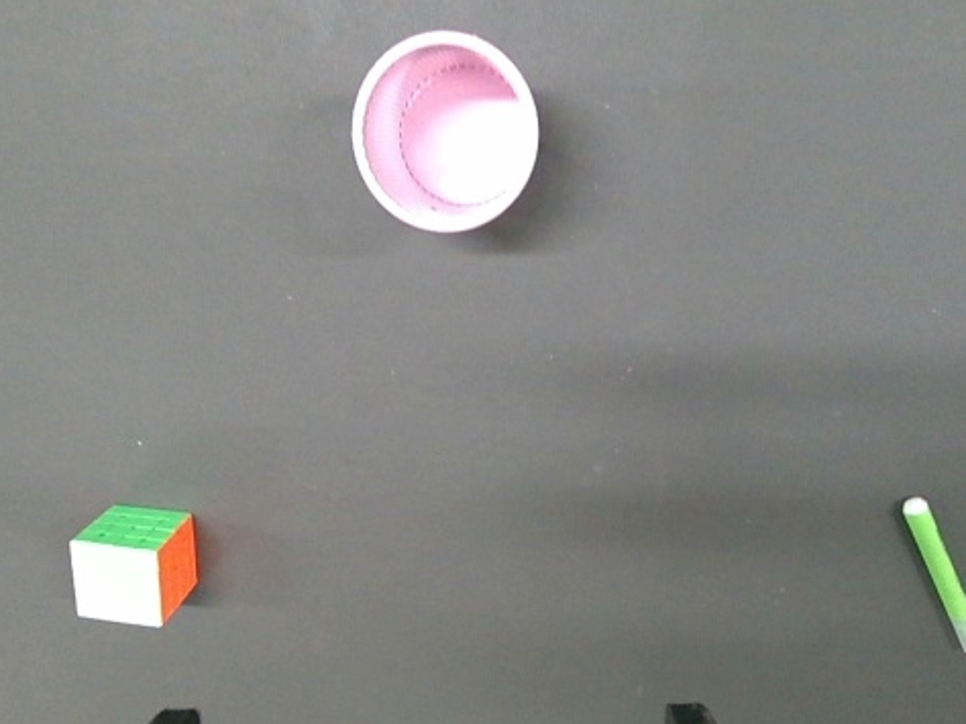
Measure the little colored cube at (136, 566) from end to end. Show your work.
Actual size: about 8.4 cm
Edge pixels: (72, 566), (198, 566)
Size in pixels = 198 - 72 = 126 px
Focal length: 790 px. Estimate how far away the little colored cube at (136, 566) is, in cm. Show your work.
Distance from the camera = focal length * actual size / size in pixels = 790 * 8.4 / 126 = 52.7 cm
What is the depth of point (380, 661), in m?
0.609
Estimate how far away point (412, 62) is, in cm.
37.9
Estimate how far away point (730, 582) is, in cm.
55.7
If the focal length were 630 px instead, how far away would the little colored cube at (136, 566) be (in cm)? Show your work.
Distance from the camera = focal length * actual size / size in pixels = 630 * 8.4 / 126 = 42.0 cm
